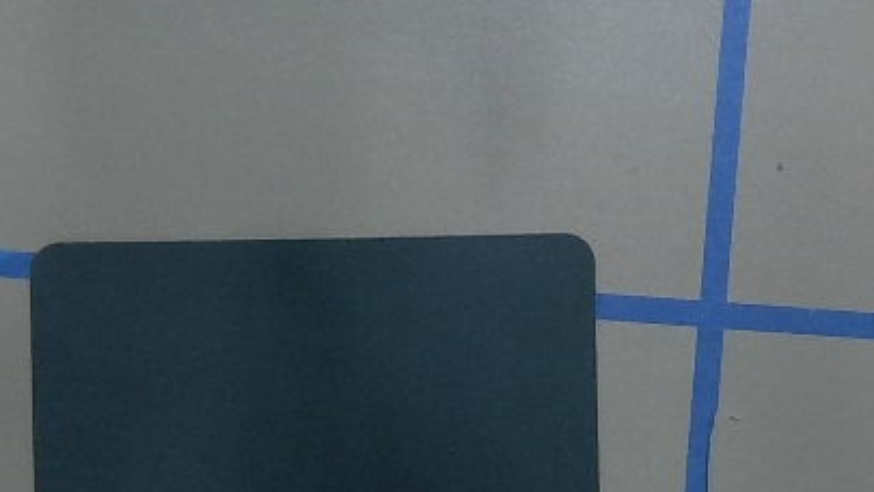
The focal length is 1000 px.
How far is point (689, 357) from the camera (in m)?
0.374
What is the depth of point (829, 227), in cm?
37.4
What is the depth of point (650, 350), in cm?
37.3
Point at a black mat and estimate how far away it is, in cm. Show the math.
Location: (313, 460)
Edge pixels: (35, 466), (598, 454)
Size in pixels = √((598 − 35)² + (466 − 454)²) = 563 px
Actual size ≈ 20.9 cm
Distance from the camera = focal length × actual size / size in pixels = 1000 × 20.9 / 563 = 37.1 cm
